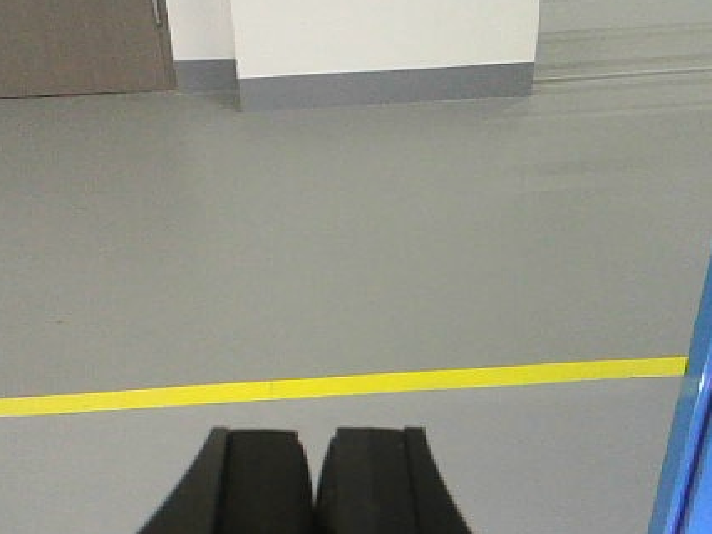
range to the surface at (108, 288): 1.868 m
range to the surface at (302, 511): 0.092 m
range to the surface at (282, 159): 2.434 m
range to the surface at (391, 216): 2.113 m
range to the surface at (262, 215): 2.139 m
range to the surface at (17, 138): 2.648 m
